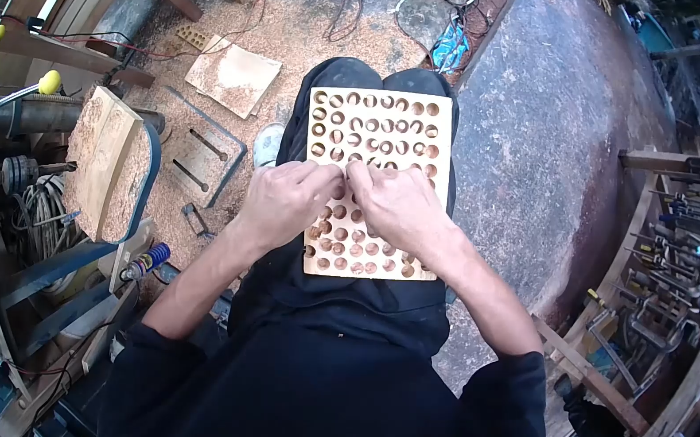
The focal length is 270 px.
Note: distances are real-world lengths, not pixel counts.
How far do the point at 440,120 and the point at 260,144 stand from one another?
1.811 ft

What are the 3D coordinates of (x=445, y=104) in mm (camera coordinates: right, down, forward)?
(118, -139, 299)

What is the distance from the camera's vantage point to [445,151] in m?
0.310

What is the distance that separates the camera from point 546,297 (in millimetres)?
863

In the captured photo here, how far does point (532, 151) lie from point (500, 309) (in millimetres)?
748

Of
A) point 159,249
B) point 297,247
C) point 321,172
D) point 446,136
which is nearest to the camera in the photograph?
point 321,172

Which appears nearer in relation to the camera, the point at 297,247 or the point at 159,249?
the point at 297,247

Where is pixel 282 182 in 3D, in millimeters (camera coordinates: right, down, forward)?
(-65, -35, 254)

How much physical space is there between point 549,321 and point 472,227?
0.669 meters

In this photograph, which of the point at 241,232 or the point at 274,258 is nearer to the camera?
the point at 241,232

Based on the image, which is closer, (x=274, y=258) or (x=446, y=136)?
(x=446, y=136)

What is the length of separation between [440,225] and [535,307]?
3.158 ft

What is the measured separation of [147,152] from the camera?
0.339 meters

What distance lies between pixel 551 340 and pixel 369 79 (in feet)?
3.302

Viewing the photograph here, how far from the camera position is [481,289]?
0.270m

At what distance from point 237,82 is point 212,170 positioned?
27.0 centimetres

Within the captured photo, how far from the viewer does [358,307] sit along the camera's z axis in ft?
1.169

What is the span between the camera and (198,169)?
714mm

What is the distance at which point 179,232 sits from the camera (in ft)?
2.578

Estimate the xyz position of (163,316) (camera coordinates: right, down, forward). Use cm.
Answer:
(-22.4, 12.0, 25.9)

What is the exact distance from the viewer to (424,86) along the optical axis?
31.8 centimetres

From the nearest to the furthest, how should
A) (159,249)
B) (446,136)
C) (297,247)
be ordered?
(446,136), (297,247), (159,249)

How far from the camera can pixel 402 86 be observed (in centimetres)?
32.6
